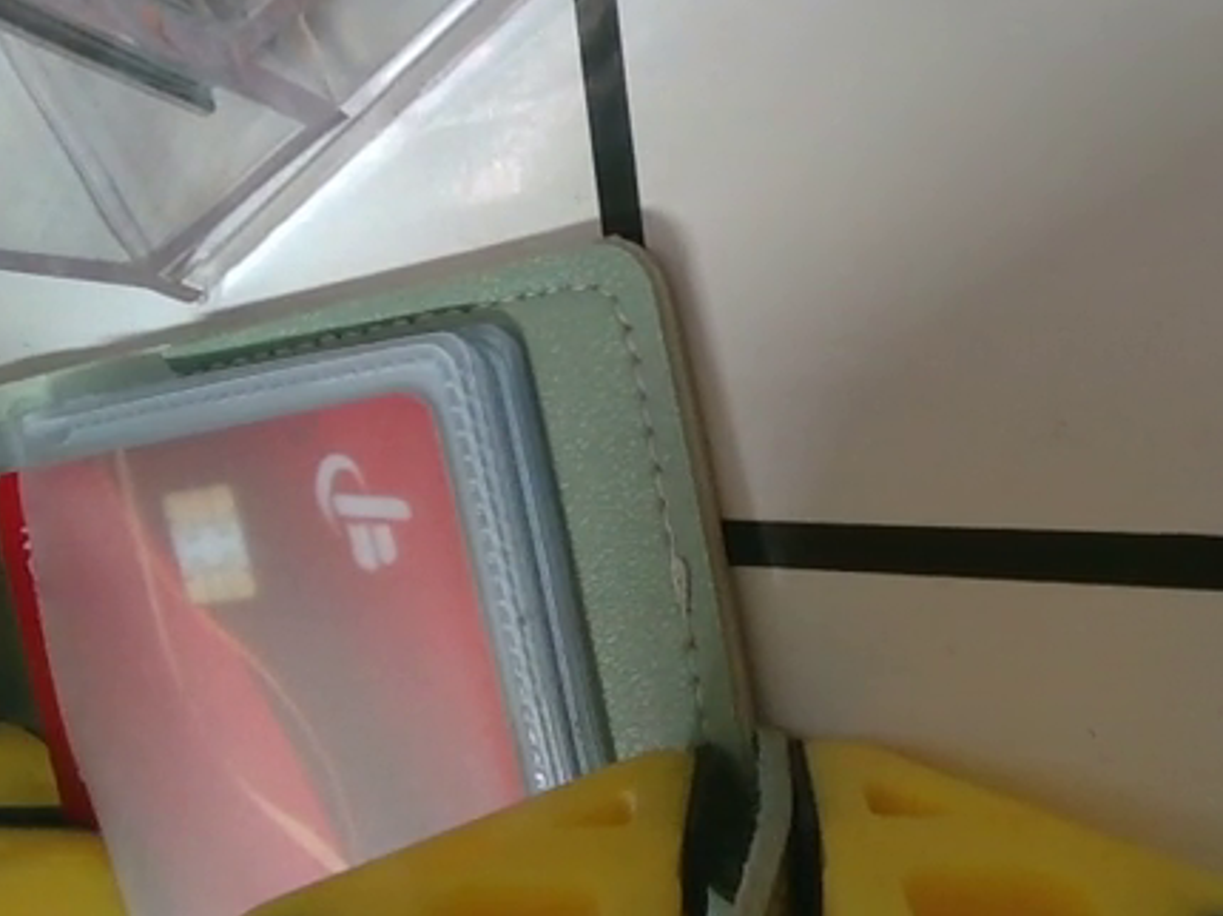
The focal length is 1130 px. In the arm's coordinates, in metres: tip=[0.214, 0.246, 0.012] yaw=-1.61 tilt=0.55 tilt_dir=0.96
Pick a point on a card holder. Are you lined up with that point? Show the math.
Card holder: at (649, 467)
Where the gripper would land: (752, 808)
Gap right in the image ≈ -0.008 m
Gap up in the image ≈ 0.029 m
Image right, in the arm's axes = (cos(yaw), sin(yaw)) = (cos(-1.61), sin(-1.61)) = (-0.039, -0.999)
Image up, in the arm's axes = (-sin(yaw), cos(yaw)) = (0.999, -0.039)
Move = gap right × image right + gap up × image up = -0.008 × (-0.039, -0.999) + 0.029 × (0.999, -0.039) = (0.029, 0.007) m
New position = tip + move = (0.214, 0.246) + (0.029, 0.007) = (0.243, 0.253) m
Distance to move = √(0.029² + 0.007²) = 0.030 m
Lined up (within 0.02 m)? 0.030 ≥ 0.02, so no
